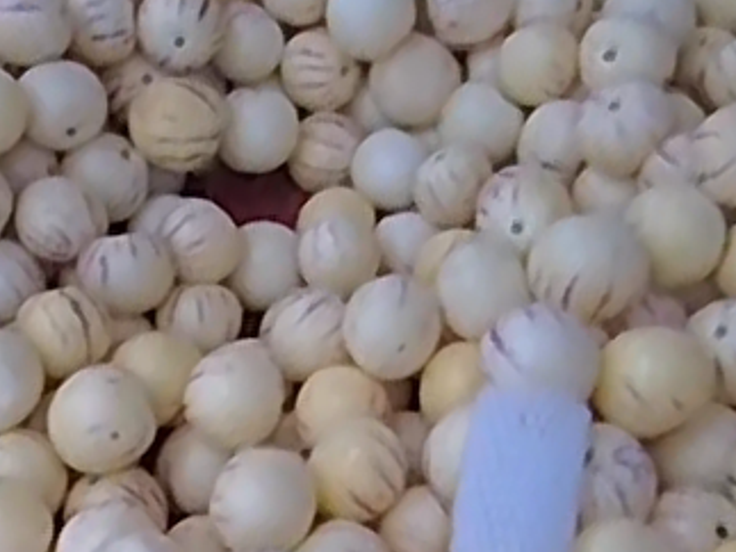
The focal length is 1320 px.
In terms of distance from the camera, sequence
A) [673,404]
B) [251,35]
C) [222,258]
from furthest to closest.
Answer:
[251,35] > [222,258] > [673,404]

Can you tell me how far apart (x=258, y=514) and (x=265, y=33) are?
0.350m

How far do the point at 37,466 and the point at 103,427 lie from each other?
0.125 feet

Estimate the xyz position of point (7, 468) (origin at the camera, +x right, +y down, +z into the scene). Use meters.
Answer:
(-0.169, 0.091, 0.612)

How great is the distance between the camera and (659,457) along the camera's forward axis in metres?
0.604

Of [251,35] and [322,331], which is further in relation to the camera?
[251,35]

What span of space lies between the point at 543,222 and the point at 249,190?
0.231 meters

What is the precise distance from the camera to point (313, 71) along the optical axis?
80.4 cm

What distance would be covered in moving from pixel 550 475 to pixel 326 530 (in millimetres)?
99

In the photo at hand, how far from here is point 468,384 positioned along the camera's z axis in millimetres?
638

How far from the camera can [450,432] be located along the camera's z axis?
0.602 m

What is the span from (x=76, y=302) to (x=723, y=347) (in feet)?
1.020

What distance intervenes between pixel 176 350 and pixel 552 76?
271mm

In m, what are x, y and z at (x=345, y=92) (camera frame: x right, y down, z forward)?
(-0.014, -0.113, 0.808)

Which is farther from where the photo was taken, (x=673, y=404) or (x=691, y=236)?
(x=691, y=236)

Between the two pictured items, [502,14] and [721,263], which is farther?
[502,14]

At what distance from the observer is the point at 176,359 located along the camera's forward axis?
26.66 inches

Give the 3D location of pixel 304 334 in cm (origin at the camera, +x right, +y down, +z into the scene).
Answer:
(-3.3, 3.0, 67.4)

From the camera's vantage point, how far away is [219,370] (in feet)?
2.115

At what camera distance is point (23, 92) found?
0.691 meters

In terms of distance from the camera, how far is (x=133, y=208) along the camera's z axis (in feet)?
2.440

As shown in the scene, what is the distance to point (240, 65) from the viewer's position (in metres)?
0.808

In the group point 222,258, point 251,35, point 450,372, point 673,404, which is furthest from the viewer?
point 251,35
